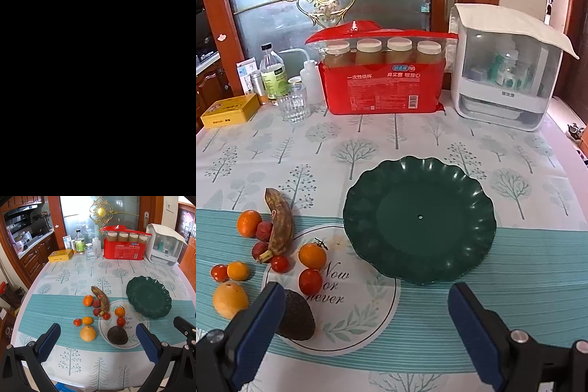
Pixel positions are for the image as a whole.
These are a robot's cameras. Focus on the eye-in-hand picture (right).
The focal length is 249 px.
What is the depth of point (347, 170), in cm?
47.8
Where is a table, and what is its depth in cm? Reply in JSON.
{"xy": [548, 304], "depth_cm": 29.1}
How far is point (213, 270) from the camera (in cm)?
34.1
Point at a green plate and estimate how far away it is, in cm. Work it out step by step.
Pixel: (419, 223)
Opposite edges: (345, 199), (493, 239)
Span in pixels = sqrt((493 - 345)^2 + (239 - 199)^2) = 153 px
True span ≈ 24.2 cm
Depth = focal length * true span / span in pixels = 249 * 24.2 / 153 = 39.4 cm
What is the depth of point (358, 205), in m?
0.405
